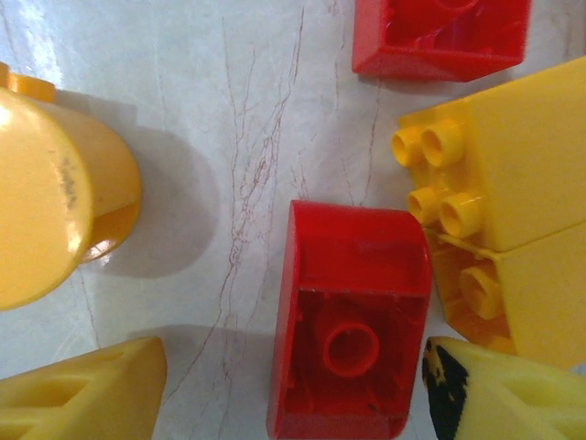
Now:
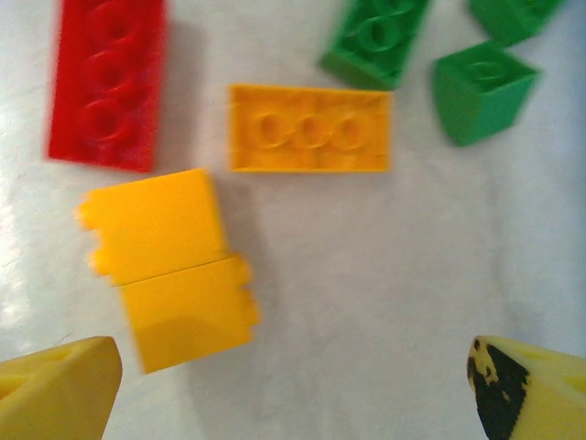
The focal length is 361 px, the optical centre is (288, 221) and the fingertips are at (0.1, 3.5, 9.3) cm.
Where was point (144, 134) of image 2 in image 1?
[518, 4]
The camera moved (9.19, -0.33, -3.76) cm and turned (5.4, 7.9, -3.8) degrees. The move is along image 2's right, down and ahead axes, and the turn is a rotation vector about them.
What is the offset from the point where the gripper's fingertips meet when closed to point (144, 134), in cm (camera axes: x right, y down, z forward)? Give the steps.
In image 1: (518, 4)
Lens distortion: small
Corrected for the turn = (518, 4) rotated by (-5.4, -7.9, 3.8) degrees = (456, 74)
Disparity in x = 456 - 144 = 312 px
Pixels from centre = 456 - 288 = 168 px
Depth = (focal length × move right - pixels from centre × move ahead) / disparity = (361 × 9.19 - 168 × (-3.76)) / 312 = (3317.59 - (-631.68)) / 312 = 3949.27 / 312 = 12.7 cm
Right of the camera = (x - centre x) × depth / focal length = (144 - 288) × 12.7 / 361 = -5.1 cm
Down from the camera = (y - centre y) × depth / focal length = (134 - 221) × 12.7 / 361 = -3.1 cm
From the fingertips = (right, down, depth) - fingertips = (-5.1, -3.1, 12.7) - (0.1, 3.5, 9.3) = (-5.2, -6.6, 3.4) cm
Would closing now pinch that exact spot? no
